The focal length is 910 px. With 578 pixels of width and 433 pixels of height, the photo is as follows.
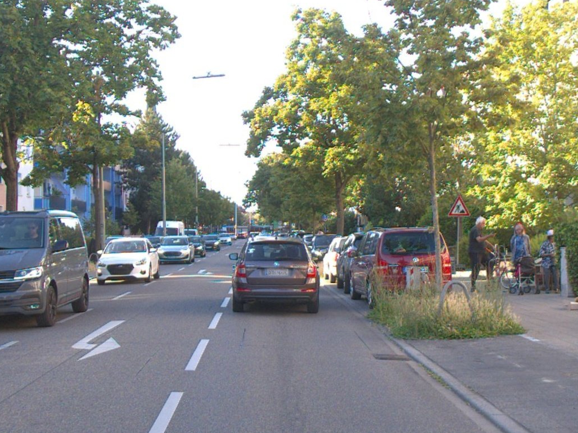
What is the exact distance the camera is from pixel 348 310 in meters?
18.8

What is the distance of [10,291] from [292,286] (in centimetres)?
503

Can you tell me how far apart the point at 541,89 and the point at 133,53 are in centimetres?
1340

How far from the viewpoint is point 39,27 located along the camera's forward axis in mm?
25766

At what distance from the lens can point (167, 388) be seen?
29.4ft

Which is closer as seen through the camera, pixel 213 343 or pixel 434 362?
pixel 434 362

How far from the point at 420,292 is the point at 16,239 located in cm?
790

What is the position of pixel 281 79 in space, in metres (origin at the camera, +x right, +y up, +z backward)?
(-0.27, 4.90, -34.11)

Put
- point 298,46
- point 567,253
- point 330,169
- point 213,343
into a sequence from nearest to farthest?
point 213,343, point 567,253, point 330,169, point 298,46

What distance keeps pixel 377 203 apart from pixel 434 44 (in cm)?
4391

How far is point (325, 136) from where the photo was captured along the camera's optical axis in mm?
35870

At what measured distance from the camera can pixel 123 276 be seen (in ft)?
99.0

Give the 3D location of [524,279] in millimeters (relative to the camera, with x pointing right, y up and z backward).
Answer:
(5679, -1444, -21934)

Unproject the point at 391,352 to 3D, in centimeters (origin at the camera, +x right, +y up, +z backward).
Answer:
(138, -176, -1229)

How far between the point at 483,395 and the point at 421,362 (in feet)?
8.19

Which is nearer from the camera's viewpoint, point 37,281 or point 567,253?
point 37,281

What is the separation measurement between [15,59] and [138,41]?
470cm

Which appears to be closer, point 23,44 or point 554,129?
point 23,44

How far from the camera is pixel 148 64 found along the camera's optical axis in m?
24.4

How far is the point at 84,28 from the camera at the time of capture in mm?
23479

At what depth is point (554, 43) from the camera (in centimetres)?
2885

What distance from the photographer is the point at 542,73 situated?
2958 cm

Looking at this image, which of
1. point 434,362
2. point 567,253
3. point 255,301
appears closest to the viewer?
point 434,362
